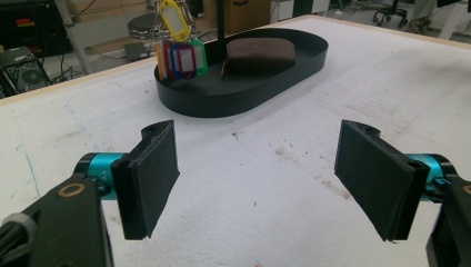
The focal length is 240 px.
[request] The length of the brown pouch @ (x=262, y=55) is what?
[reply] I'd guess 3.9 inches.
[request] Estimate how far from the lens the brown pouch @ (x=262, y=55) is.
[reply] About 13.9 inches.
